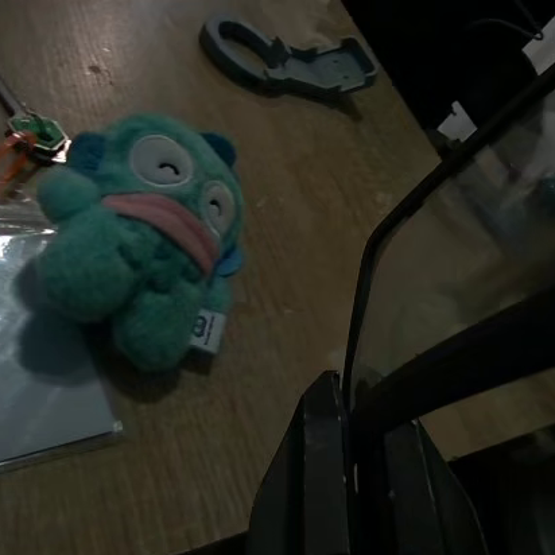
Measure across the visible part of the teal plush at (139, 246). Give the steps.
True span: about 9.7 cm
Endpoints: (137, 368), (142, 115)
Span in pixels = sqrt((142 - 137)^2 + (368 - 115)^2) = 253 px
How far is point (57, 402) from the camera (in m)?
0.183
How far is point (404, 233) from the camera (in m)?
0.134
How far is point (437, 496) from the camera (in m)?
0.073
